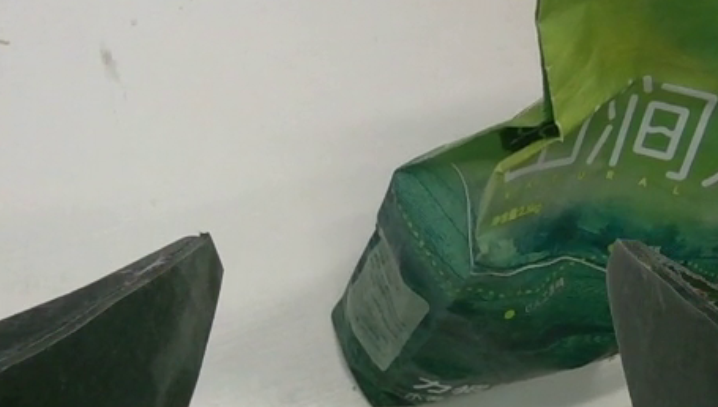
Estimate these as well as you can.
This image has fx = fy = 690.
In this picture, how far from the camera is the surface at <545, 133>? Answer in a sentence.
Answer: From where the picture was taken, the surface at <545, 133> is about 22.0 centimetres away.
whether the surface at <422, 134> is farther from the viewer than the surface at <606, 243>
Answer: yes
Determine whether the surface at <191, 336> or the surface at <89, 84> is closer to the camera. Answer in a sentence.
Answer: The surface at <191, 336> and the surface at <89, 84> differ in depth, and the closer of them is the surface at <191, 336>.
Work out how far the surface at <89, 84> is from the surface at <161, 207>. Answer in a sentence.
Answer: Between the surface at <89, 84> and the surface at <161, 207>, the distance is 10.1 centimetres.
